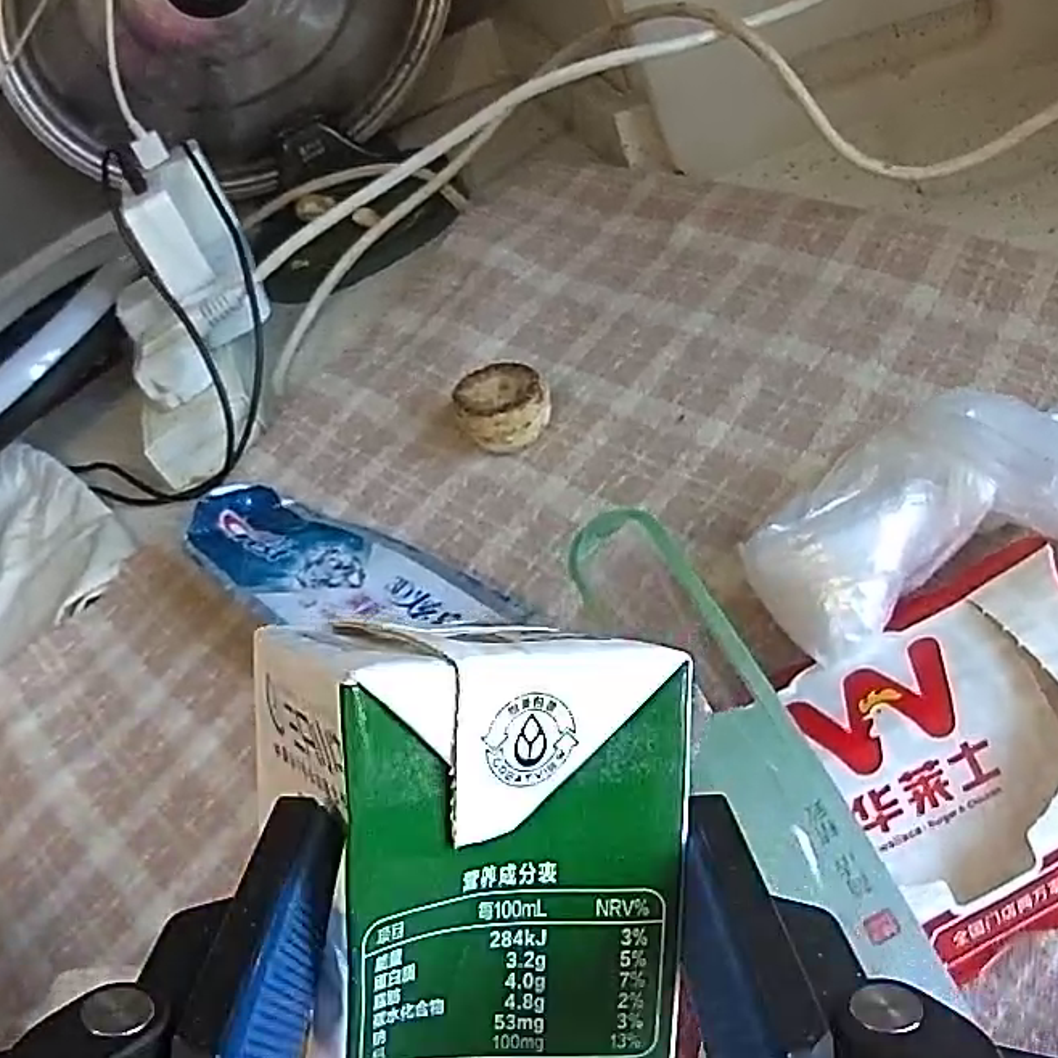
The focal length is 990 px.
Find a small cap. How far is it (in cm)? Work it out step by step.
Pixel: (502, 409)
Opposite edges: (451, 407), (550, 407)
Apparent size = 550 - 451 = 99 px
Physical size ≈ 3.6 cm
Depth = focal length × physical size / apparent size = 990 × 3.6 / 99 = 36.0 cm
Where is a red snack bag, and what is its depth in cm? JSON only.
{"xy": [1005, 770], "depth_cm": 19.6}
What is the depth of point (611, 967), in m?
0.106
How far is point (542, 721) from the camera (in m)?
0.102
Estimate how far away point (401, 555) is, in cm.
33.2
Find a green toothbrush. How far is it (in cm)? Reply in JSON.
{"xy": [684, 610], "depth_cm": 29.3}
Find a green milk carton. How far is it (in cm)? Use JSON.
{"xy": [507, 980], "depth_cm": 10.4}
